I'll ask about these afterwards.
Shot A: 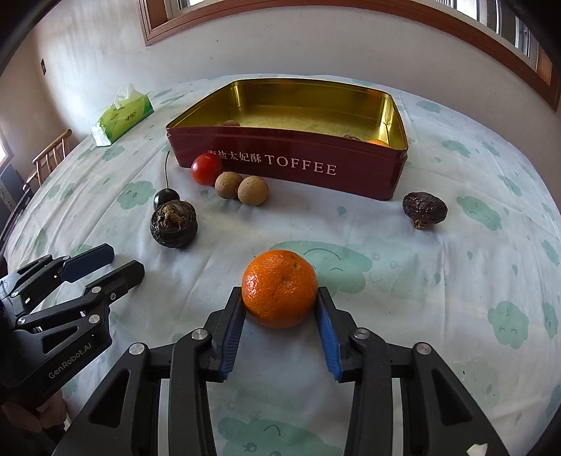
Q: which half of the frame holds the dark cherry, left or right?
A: Left
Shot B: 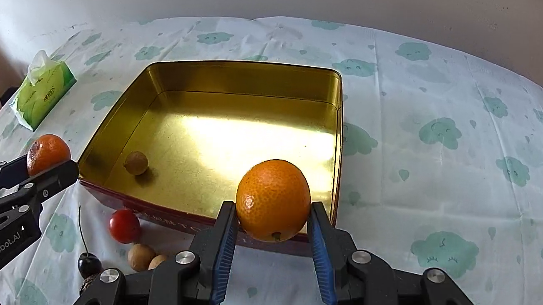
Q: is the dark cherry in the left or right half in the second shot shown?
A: Left
